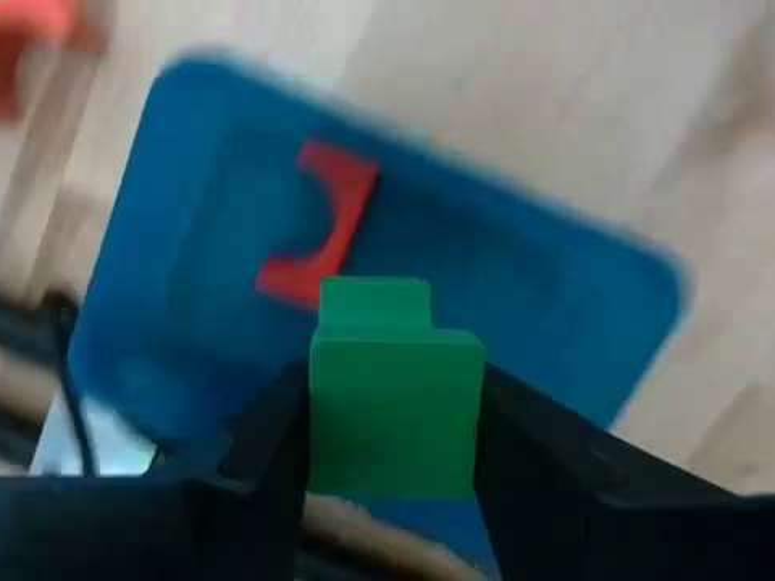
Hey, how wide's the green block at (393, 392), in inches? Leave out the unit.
1.2

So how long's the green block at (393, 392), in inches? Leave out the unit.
1.7

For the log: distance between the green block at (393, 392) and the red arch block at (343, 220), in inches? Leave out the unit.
4.3

